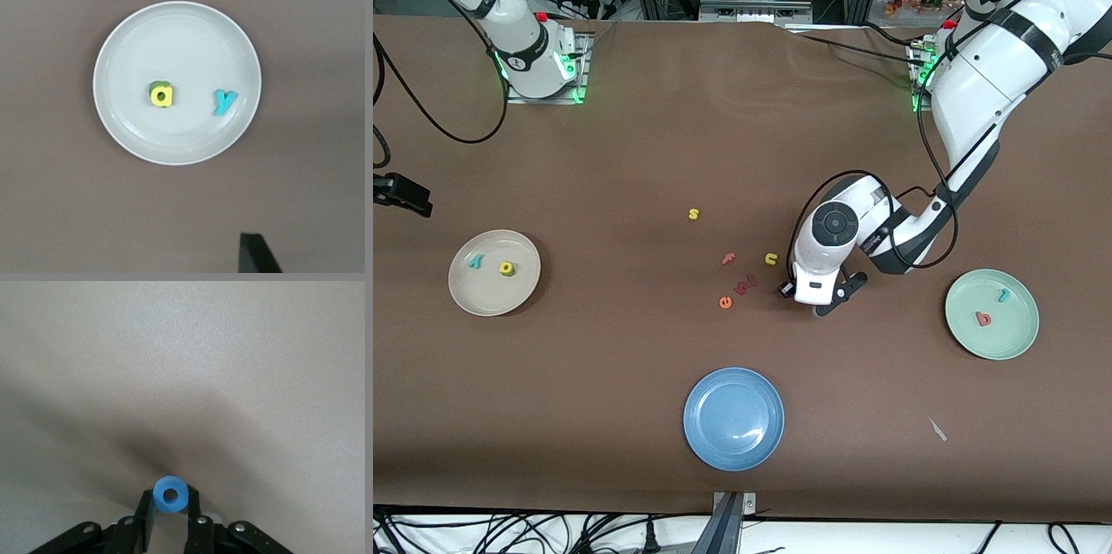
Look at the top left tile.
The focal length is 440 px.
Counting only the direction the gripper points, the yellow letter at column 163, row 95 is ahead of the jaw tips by 14.6 inches.
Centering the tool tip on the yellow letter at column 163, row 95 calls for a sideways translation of 1.5 inches right.
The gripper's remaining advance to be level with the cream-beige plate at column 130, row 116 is 15.0 inches.
